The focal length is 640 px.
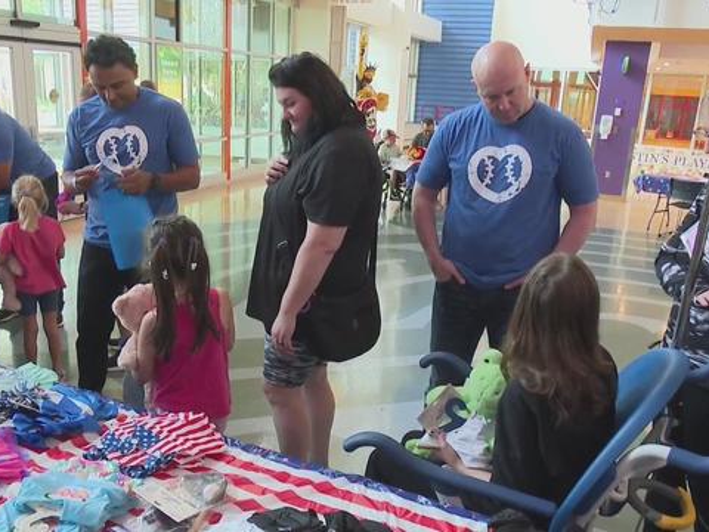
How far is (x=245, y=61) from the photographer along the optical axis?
11151mm

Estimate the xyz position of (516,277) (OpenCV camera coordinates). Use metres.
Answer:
(0.54, 0.04, 2.16)

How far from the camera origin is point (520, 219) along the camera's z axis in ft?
6.94

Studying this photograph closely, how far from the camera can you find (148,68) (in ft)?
28.5

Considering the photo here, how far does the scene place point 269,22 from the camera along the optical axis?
11561 millimetres

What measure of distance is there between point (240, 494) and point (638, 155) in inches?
448

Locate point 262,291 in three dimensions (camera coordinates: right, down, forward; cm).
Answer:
(-29, 8, 198)

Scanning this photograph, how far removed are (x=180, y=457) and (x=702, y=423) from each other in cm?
134

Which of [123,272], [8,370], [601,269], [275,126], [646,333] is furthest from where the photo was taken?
[275,126]

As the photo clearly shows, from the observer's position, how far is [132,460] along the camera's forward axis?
134 cm

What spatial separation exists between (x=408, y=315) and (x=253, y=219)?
3503mm

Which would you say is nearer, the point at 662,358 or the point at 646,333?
the point at 662,358

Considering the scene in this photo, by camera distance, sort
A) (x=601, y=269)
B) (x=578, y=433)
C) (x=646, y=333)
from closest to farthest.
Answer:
(x=578, y=433) < (x=646, y=333) < (x=601, y=269)

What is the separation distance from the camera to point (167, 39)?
8956mm

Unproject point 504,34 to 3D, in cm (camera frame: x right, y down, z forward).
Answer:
(377, -583, 1639)

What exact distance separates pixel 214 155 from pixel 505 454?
9839 millimetres

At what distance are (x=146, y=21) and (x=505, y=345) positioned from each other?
8357 millimetres

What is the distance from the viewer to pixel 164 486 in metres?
1.28

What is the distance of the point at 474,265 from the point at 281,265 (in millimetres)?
693

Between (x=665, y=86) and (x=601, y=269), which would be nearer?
(x=601, y=269)

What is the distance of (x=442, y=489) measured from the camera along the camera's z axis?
1.52 m

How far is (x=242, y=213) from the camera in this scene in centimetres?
790
